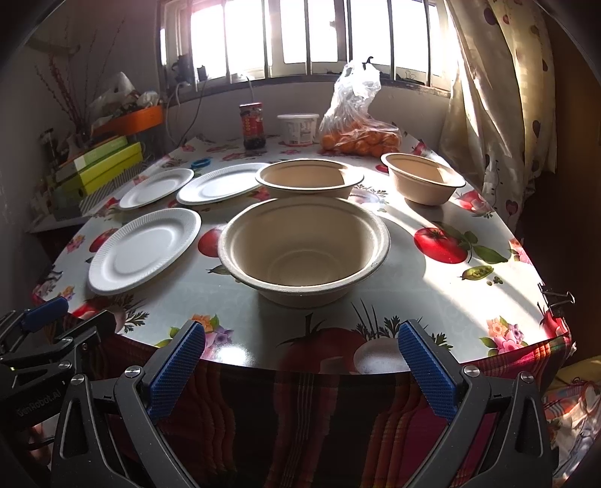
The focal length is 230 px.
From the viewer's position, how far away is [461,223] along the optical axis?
0.850 feet

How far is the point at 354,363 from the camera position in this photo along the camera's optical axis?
5.19 inches

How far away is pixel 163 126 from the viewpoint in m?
0.671

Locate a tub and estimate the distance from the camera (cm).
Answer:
(299, 128), 55.5 cm

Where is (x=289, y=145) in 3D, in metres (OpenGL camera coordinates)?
(-0.029, 0.311, -0.600)

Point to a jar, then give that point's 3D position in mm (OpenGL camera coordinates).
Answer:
(252, 126), at (-129, 353, -554)

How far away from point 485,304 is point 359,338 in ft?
0.416

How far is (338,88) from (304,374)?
1.901 ft

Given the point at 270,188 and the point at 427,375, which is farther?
the point at 270,188

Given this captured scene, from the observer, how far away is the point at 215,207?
0.318 metres

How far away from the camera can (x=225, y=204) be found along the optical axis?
0.323 meters

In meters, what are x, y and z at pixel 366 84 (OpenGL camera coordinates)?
(0.136, 0.354, -0.367)

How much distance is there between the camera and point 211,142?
744 mm

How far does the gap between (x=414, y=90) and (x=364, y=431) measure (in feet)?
2.874

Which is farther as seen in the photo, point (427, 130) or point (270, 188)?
point (427, 130)

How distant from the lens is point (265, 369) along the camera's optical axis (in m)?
0.131

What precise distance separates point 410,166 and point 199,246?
1.112 feet

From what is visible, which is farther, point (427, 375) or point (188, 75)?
point (188, 75)

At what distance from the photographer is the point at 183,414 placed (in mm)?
125
